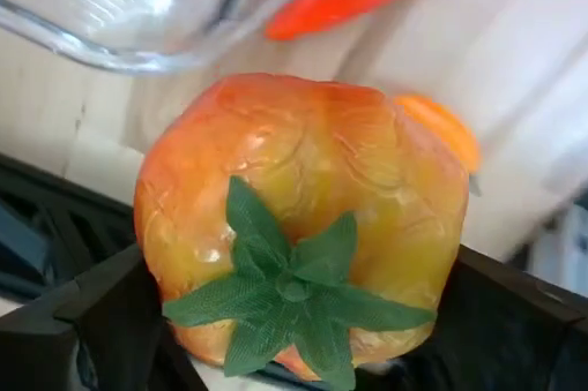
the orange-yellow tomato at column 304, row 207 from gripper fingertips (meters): 0.042
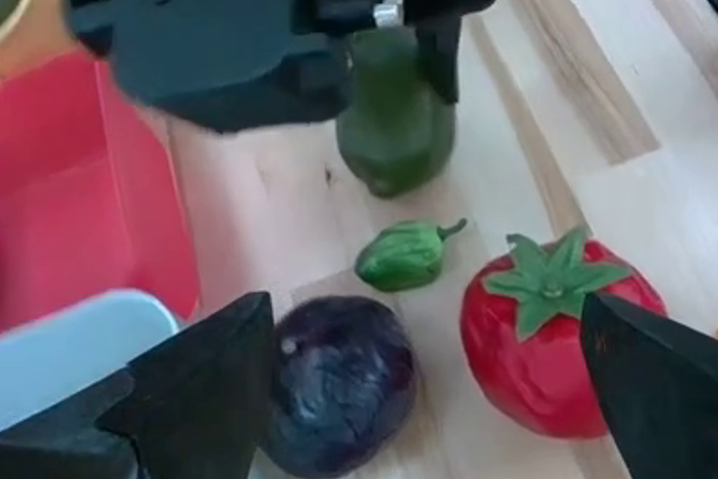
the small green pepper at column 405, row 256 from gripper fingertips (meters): 0.134
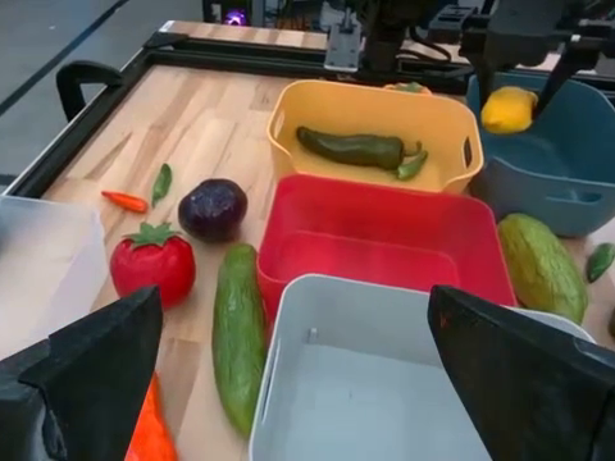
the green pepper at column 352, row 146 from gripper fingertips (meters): 0.407
